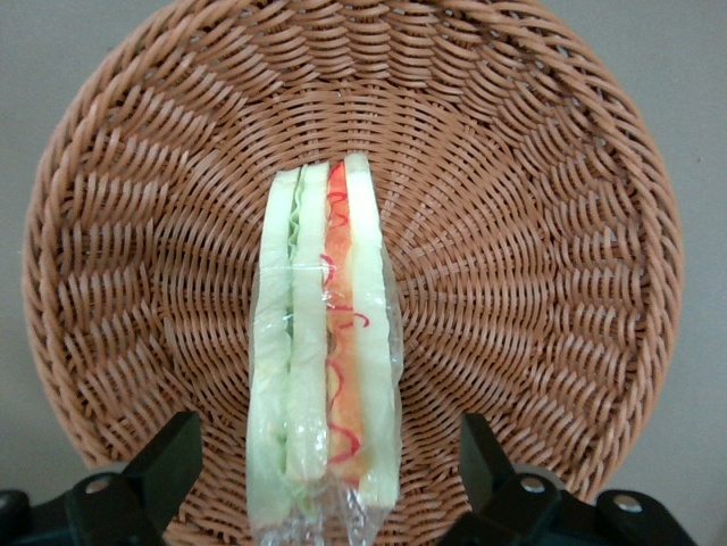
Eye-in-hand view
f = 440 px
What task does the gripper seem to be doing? It seems to be either reaching to pick up the wrapped sandwich from the basket or having just placed it there.
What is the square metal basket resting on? The basket is round and woven, on a grey surface.
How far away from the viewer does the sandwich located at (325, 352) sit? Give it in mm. Approximately 150 mm.
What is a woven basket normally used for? It is normally used for holding or carrying things.
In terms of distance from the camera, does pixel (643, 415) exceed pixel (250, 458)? yes
